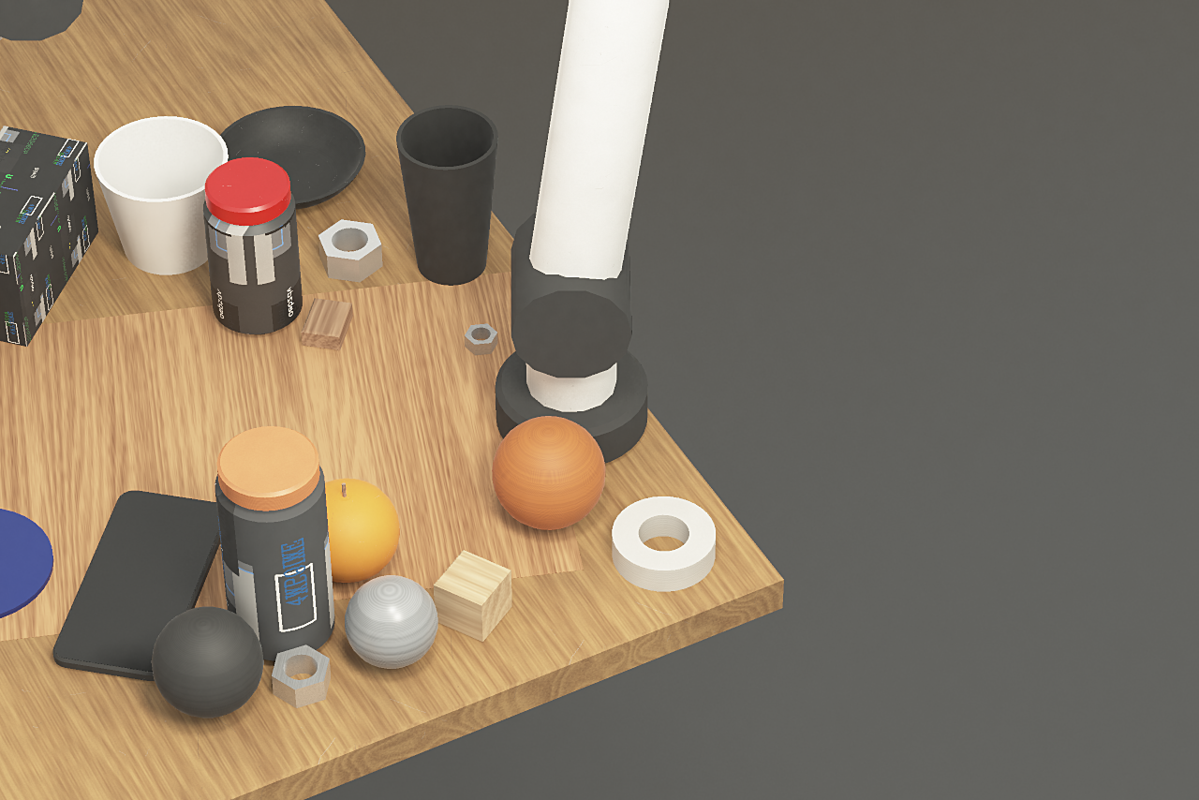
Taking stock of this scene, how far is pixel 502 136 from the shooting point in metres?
3.783

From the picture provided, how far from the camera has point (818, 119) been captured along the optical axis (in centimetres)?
380.3

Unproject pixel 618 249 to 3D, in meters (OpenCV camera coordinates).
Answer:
(0.012, -0.093, 2.253)

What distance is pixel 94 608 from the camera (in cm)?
224.3

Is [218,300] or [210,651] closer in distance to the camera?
[210,651]

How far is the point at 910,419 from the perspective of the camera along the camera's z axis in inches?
136.81

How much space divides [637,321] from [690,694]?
49.3 centimetres

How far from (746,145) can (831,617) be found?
0.672 m

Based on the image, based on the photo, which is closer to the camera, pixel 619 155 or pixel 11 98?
pixel 619 155

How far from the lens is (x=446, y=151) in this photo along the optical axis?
2.457 metres

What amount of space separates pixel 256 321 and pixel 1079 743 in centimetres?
105.8

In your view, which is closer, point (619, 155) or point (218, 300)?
point (619, 155)

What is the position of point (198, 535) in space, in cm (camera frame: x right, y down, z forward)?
(-25.3, 8.5, 228.8)

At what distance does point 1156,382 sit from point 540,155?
69.0 cm

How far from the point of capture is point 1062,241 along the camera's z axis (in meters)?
3.663

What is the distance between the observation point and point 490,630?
7.338ft

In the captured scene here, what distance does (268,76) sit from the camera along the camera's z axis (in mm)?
2638
